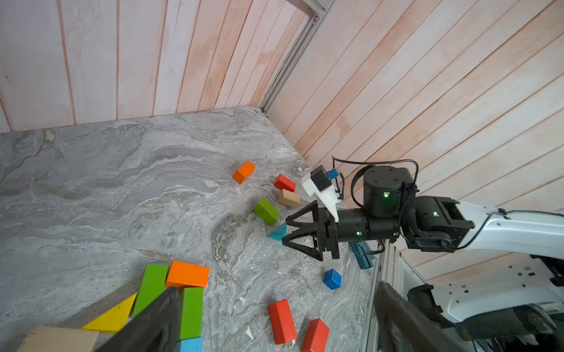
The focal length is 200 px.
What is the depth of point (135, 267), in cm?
30.0
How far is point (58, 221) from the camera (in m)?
0.281
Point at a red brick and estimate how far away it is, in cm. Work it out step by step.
Position in the image: (279, 309)
Endpoints: (271, 324), (292, 319)
Span in pixels = √((292 − 271)² + (324 − 319)²) = 22 px
Real span ≈ 3.9 cm
Depth = focal length × real span ÷ span in pixels = 200 × 3.9 ÷ 22 = 35.5 cm
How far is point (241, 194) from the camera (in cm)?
49.7
